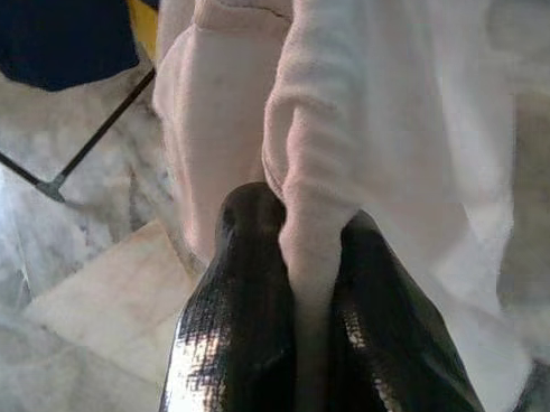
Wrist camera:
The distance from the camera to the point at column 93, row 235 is ninety-three centimetres.
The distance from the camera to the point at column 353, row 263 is six centimetres.
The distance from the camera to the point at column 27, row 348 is eighty-five centimetres.
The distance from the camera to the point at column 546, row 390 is sixty-one centimetres.
